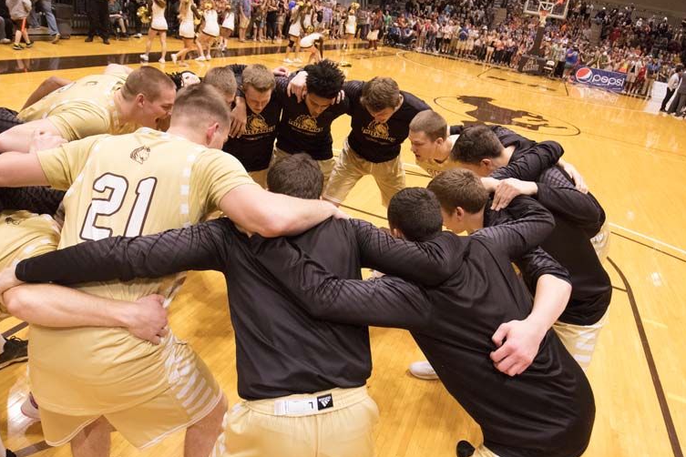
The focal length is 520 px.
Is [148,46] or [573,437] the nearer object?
[573,437]

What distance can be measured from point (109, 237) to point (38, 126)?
897 millimetres

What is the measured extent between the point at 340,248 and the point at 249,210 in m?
0.39

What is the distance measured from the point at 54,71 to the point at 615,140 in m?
12.9

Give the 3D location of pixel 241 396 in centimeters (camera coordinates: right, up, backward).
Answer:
(-37, -61, -192)

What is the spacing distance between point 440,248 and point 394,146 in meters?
3.20

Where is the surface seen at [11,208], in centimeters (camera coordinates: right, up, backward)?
(-146, 9, -226)

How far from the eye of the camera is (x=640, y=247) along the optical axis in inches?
268

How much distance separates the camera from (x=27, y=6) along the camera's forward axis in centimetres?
1137

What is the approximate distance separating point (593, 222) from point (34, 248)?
2673 mm

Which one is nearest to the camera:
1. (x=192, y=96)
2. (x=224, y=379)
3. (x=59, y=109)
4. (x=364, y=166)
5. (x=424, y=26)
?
(x=192, y=96)

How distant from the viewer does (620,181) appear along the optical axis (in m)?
9.59

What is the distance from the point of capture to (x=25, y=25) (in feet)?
39.4

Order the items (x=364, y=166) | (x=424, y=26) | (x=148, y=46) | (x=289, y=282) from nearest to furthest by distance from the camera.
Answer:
(x=289, y=282)
(x=364, y=166)
(x=148, y=46)
(x=424, y=26)

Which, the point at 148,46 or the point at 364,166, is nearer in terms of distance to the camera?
the point at 364,166

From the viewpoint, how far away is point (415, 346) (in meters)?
4.22

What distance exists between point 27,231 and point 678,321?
560 centimetres

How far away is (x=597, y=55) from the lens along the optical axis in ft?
86.4

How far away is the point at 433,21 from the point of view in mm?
30088

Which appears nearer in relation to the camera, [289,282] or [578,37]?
[289,282]

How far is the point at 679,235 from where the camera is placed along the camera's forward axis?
7447 millimetres

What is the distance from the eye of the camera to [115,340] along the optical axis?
6.46ft

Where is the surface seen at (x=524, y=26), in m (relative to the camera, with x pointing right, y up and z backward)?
(11.01, 12.30, -30.85)
